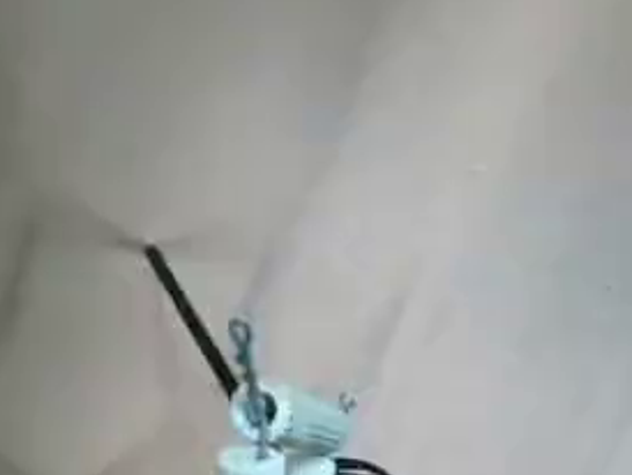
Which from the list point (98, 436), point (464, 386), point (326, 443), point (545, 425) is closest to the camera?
point (326, 443)

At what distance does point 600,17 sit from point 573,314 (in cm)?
15.4

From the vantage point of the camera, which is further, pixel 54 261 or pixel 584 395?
pixel 584 395

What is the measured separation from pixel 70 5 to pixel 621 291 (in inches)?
13.02

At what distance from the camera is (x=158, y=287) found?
35.5 cm

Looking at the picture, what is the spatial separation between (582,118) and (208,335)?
0.21 m

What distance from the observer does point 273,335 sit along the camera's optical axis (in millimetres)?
390

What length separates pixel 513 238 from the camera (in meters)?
0.44

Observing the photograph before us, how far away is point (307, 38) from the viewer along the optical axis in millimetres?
351

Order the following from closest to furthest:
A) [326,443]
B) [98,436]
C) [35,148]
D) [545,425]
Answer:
[326,443] < [35,148] < [98,436] < [545,425]

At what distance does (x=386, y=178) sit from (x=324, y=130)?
0.130 ft

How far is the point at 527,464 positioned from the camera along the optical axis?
1.670ft

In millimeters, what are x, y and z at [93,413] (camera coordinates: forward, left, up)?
(360, 91, -72)

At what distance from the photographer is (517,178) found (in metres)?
0.43

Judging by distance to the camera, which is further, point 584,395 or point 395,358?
point 584,395

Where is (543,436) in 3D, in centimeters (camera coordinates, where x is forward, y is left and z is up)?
(50.7, -13.1, -11.5)

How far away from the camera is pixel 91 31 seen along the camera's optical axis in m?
0.31

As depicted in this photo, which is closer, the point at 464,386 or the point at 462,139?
the point at 462,139

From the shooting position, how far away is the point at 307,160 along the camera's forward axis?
0.37 metres

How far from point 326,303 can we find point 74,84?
14.7 centimetres

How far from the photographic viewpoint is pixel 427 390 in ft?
1.47

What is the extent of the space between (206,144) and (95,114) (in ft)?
0.14

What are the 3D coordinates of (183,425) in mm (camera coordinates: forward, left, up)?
(384, 58, -82)
